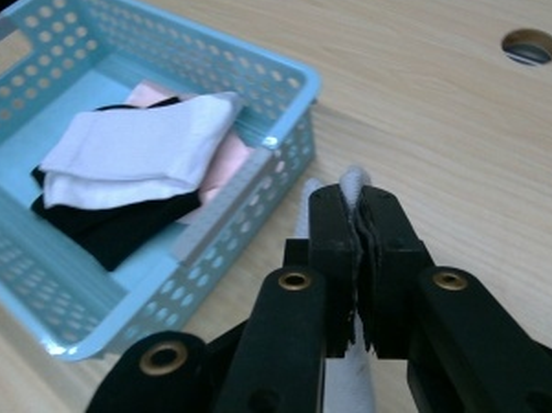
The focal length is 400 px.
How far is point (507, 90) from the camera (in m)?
0.336
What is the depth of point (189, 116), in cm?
31.3
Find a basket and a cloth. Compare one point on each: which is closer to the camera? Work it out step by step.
Basket: pixel (105, 41), depth ≈ 40.2 cm
Cloth: pixel (131, 156), depth ≈ 30.0 cm
Compare the depths: 30.0 < 40.2
Closer: cloth
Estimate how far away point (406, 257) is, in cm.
7.7
